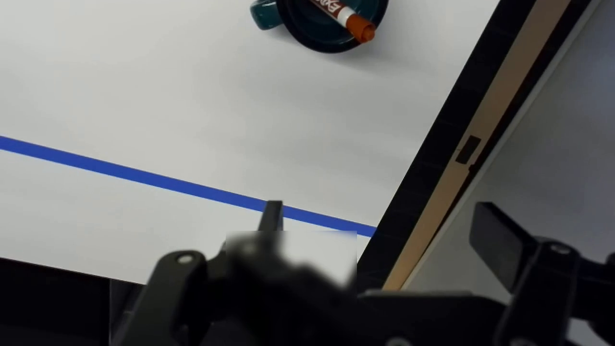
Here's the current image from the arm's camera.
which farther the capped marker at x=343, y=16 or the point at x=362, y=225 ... The point at x=362, y=225.
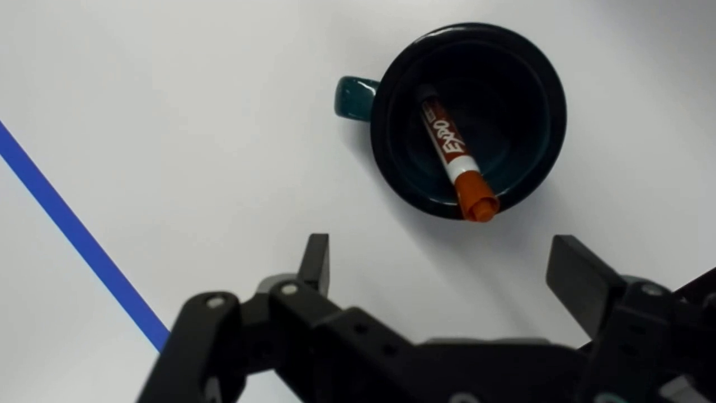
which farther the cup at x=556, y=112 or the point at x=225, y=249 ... The point at x=225, y=249.
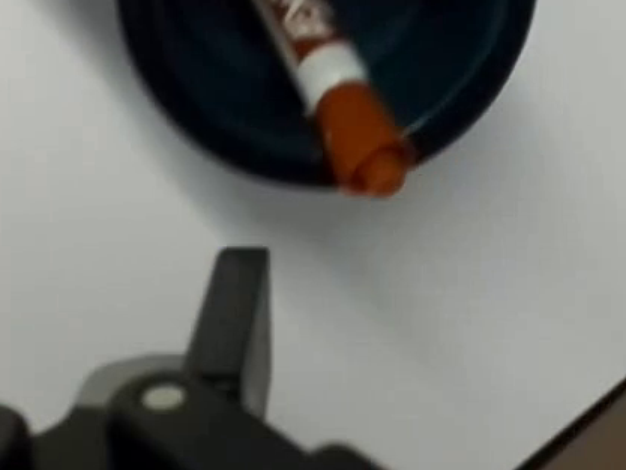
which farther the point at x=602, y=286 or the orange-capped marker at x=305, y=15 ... The point at x=602, y=286.
